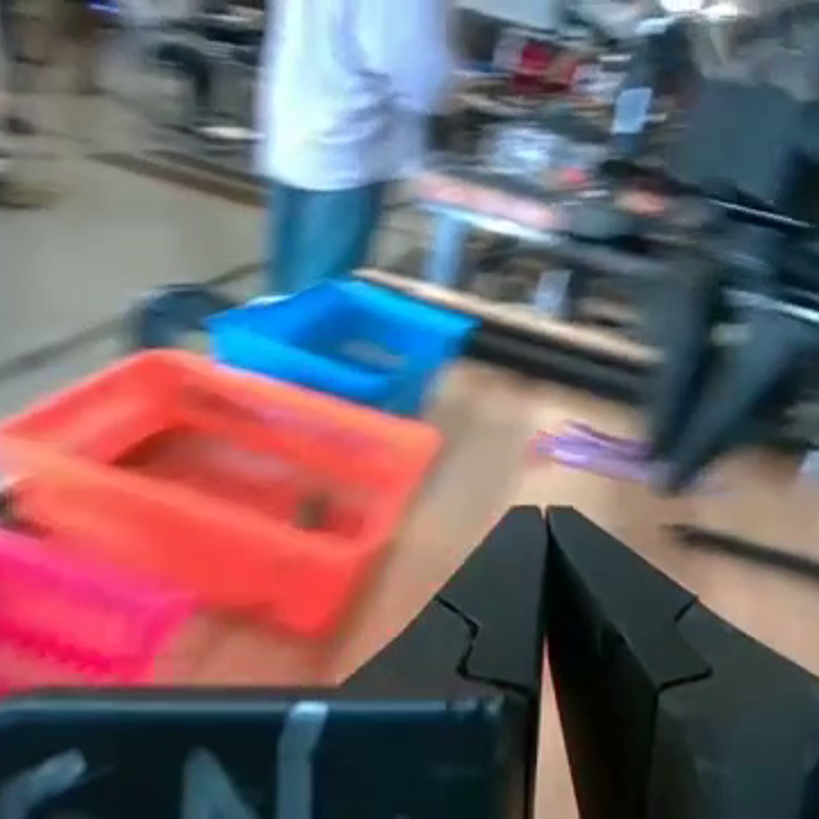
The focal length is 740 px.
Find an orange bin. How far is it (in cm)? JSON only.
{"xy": [205, 474], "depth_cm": 37.3}
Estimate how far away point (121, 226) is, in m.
3.471
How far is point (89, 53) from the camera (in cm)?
473.2
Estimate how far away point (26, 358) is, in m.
2.164
